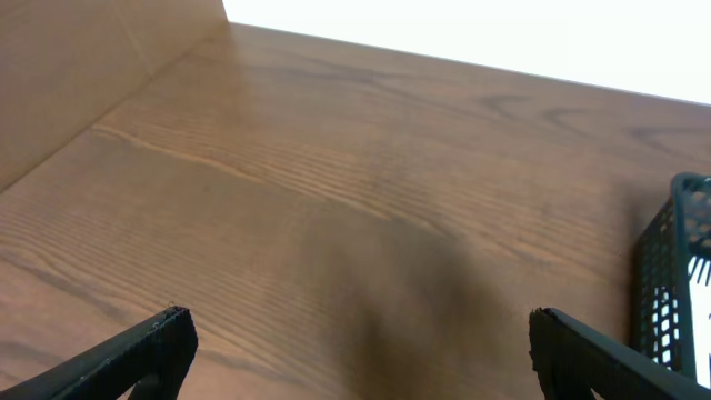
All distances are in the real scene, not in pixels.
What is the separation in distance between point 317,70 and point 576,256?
0.45 metres

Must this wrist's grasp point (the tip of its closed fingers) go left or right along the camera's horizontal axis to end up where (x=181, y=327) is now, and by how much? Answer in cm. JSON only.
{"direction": "left", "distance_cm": 4.6}

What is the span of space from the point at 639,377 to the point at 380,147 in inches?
16.56

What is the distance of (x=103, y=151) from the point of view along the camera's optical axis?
18.74 inches

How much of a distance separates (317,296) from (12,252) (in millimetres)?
330

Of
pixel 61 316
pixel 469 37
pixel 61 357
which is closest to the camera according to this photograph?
pixel 61 357

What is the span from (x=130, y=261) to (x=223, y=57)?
0.40 metres

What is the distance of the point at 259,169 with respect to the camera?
17.63 inches

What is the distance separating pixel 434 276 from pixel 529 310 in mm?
89

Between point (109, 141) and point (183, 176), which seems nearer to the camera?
point (183, 176)

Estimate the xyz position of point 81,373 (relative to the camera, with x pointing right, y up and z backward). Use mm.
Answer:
(-48, -30, -62)

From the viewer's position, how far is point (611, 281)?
0.34 metres

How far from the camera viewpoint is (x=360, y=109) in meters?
0.52

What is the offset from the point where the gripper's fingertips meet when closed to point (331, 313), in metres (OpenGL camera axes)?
(-0.023, -0.070, -0.234)

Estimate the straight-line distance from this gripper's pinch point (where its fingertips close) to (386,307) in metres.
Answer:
0.25

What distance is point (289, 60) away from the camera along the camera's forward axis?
61.1cm

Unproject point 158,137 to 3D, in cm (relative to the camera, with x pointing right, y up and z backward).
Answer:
(-27.4, 8.7, -49.2)

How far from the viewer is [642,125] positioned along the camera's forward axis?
1.594ft

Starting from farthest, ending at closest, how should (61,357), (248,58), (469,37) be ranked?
(248,58) > (469,37) > (61,357)

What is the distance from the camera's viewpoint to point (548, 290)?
33.9 centimetres

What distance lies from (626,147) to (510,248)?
0.24m

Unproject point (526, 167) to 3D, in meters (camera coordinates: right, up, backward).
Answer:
(0.205, 0.040, -0.440)

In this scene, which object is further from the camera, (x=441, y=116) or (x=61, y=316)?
(x=441, y=116)

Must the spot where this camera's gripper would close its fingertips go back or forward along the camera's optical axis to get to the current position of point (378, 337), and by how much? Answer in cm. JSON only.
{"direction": "forward", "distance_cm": 22.0}

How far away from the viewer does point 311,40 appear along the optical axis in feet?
2.15

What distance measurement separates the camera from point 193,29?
64.0 centimetres
